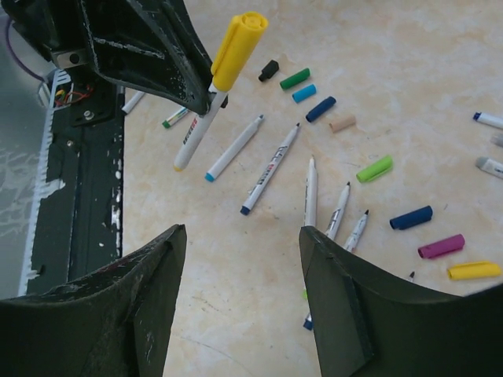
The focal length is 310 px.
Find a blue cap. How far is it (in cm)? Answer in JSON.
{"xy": [420, 216], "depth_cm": 30.6}
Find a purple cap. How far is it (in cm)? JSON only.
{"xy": [453, 243], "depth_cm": 29.0}
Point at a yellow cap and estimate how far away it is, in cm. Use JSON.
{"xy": [247, 27], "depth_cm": 12.9}
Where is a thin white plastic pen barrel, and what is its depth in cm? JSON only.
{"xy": [252, 129], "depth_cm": 39.1}
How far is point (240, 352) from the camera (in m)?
0.296
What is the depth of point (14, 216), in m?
0.408
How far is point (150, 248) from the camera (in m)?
0.112
